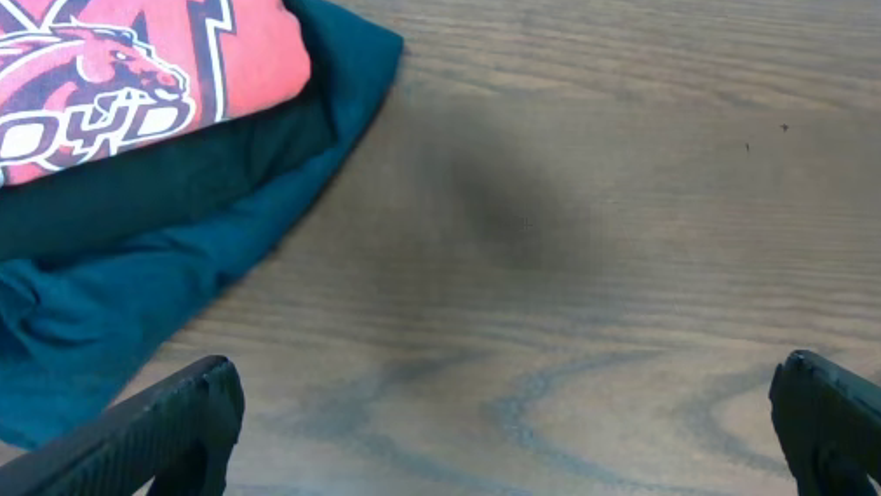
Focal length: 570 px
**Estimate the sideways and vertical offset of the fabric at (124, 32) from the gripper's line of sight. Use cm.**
16.2 left / 2.6 up

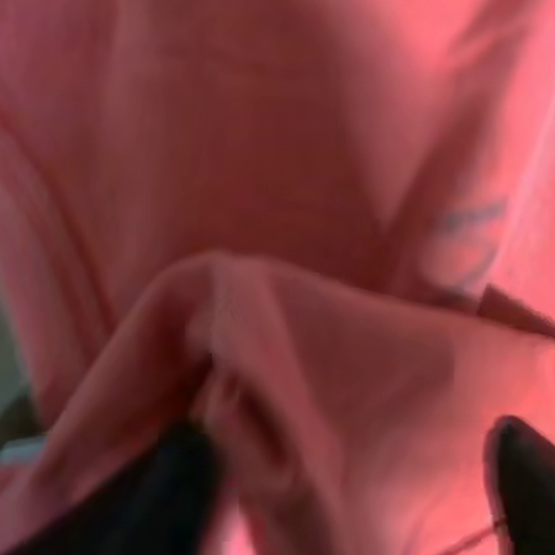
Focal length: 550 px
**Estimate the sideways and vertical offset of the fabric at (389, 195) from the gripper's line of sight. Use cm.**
1.1 right / 2.4 up

